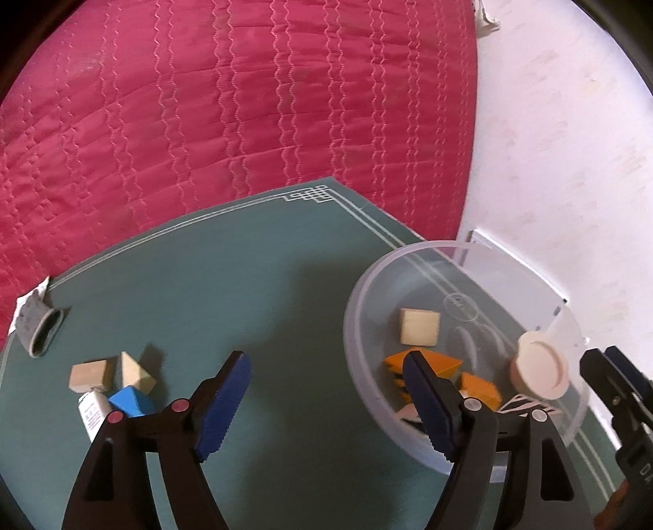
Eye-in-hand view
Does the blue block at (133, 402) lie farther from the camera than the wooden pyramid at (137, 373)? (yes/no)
No

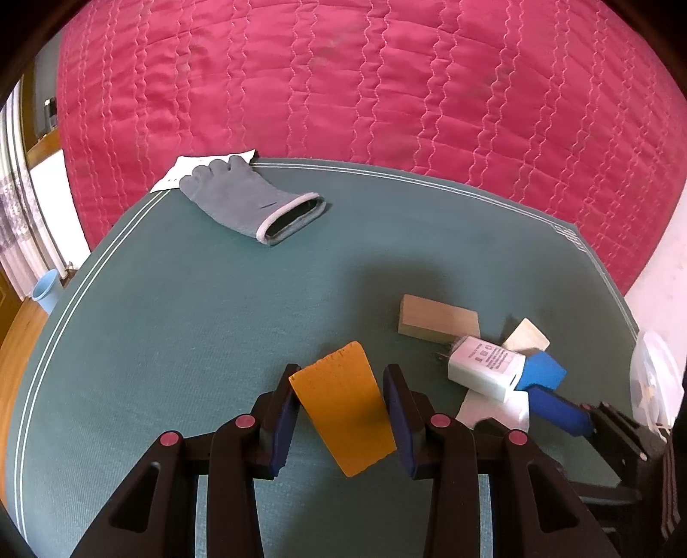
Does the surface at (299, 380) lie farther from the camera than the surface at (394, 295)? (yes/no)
No

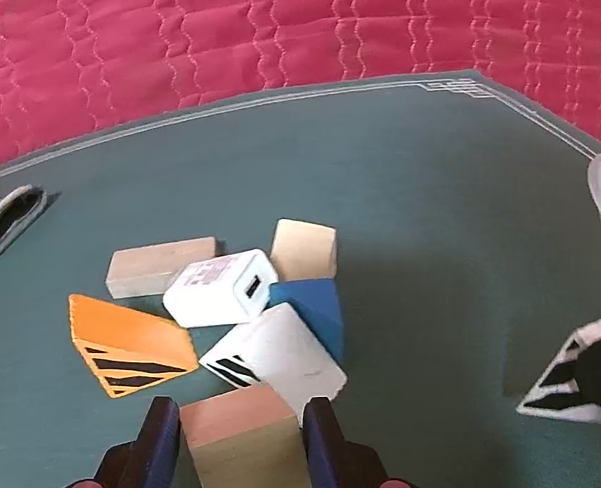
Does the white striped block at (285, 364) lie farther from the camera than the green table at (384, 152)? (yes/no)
No

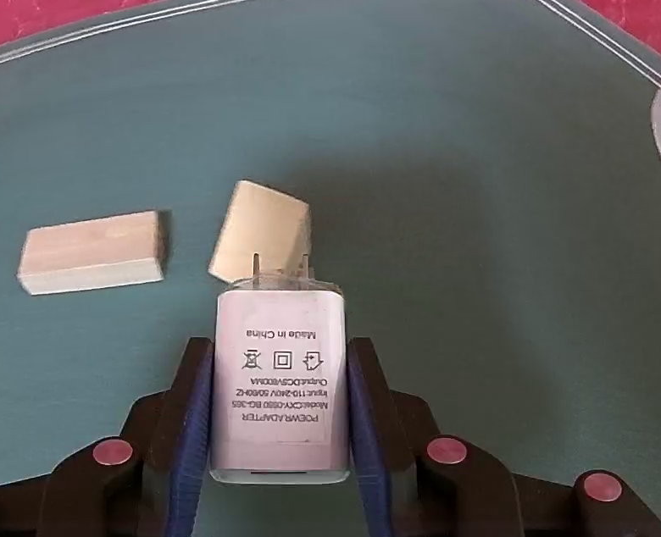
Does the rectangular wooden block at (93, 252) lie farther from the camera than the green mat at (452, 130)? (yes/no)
No

